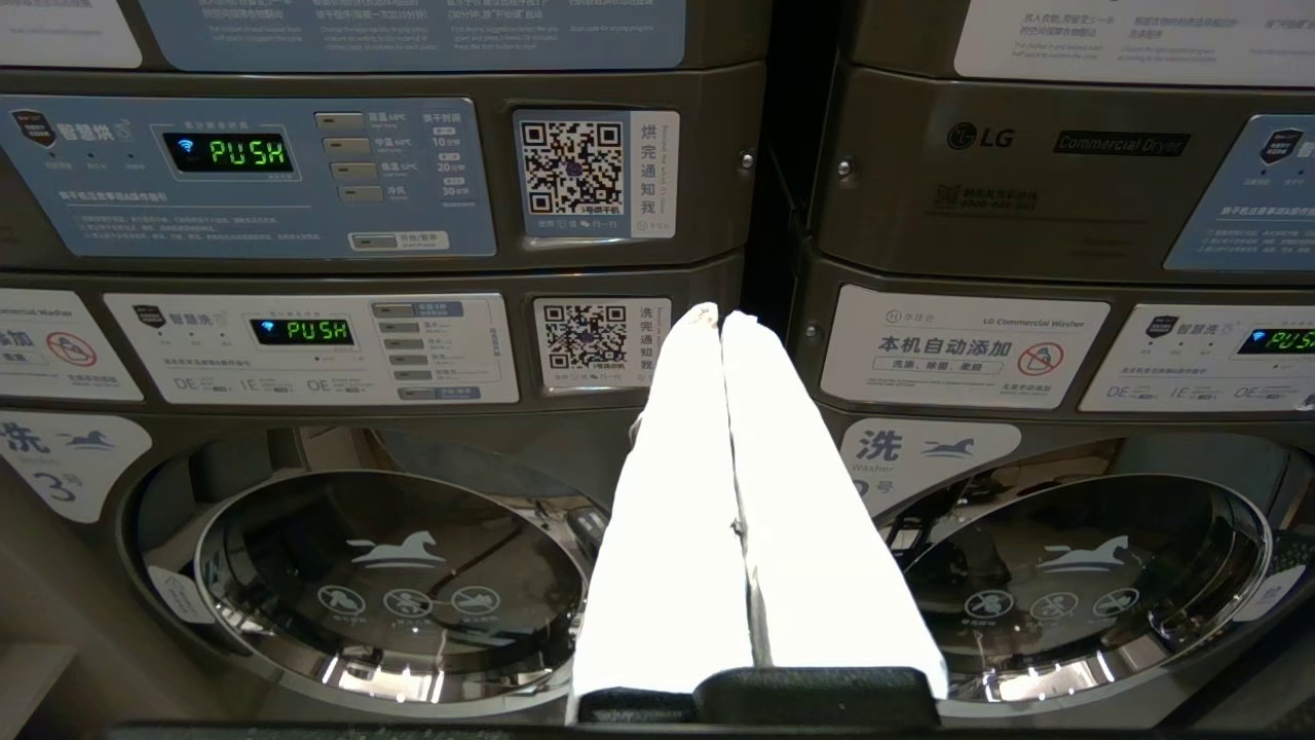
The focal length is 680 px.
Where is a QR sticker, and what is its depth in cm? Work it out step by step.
Position in the image: (572, 150)
Opposite edges: (523, 168), (624, 168)
Size in the image = 624 - 523 = 101 px
Real size ≈ 6.2 cm
Distance from the camera = focal length × real size / size in the image = 680 × 6.2 / 101 = 41.7 cm
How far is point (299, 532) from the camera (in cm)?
68.8
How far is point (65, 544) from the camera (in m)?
0.720
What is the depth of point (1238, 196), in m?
0.422
